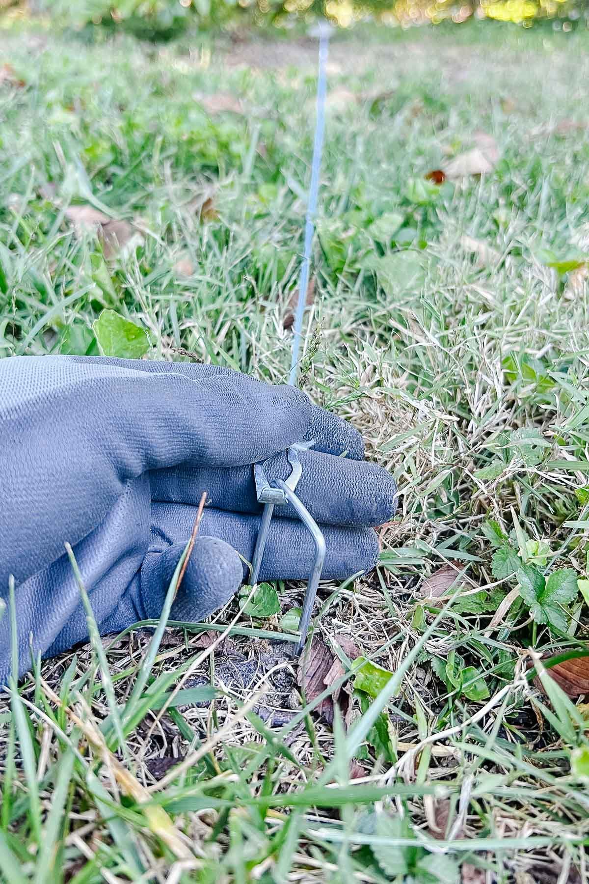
The real-world width of the glove thumb @ (196, 581) is close to 3 cm.
Measured from the camera, the broad green leaf @ (380, 733) is 32 cm away.
